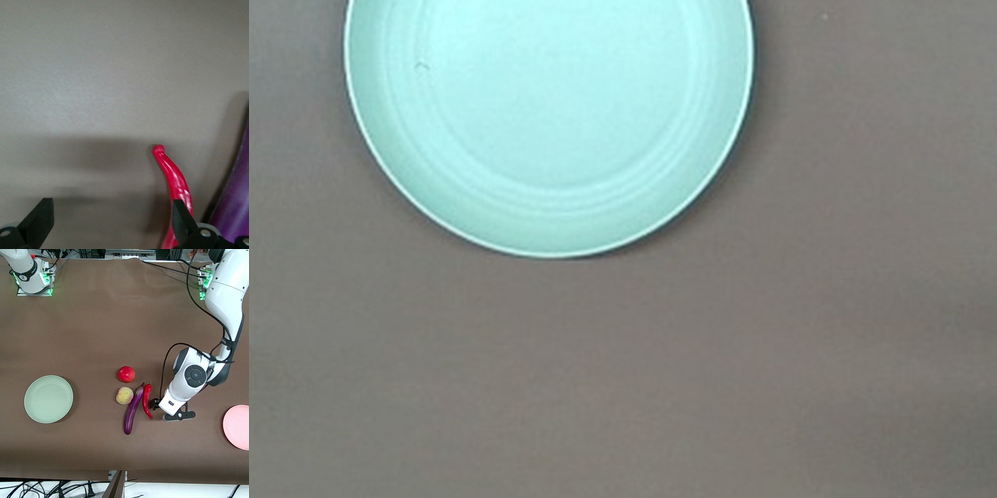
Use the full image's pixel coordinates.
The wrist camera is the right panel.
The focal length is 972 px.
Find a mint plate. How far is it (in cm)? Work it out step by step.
Location: (547, 51)
Edge pixels: (344, 51), (756, 51)
Apparent span = 756 - 344 = 412 px
Physical span: about 22.7 cm
Distance = focal length * physical span / apparent span = 972 * 22.7 / 412 = 53.6 cm
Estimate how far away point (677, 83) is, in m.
0.546
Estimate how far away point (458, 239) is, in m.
0.568
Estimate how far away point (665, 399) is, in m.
0.573
